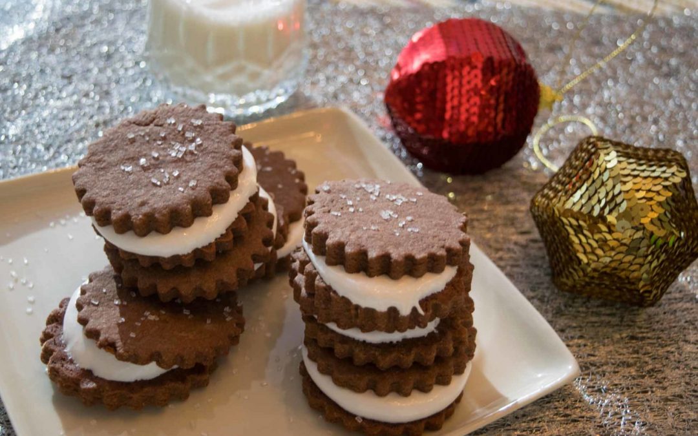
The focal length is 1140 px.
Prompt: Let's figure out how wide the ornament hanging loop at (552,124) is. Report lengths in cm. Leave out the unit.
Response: 2.4

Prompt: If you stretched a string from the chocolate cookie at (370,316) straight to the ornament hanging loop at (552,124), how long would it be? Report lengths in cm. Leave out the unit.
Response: 21.9

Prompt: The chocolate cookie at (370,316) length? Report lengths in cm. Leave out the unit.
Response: 5.8

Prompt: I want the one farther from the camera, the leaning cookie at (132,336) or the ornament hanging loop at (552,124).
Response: ornament hanging loop

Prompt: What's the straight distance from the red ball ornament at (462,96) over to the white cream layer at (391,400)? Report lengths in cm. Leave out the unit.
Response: 15.3

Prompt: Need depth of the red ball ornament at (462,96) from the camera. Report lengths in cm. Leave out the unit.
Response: 47.6

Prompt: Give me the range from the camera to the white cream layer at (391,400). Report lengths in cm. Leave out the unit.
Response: 37.5

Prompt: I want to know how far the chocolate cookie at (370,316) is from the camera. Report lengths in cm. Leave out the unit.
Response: 36.6

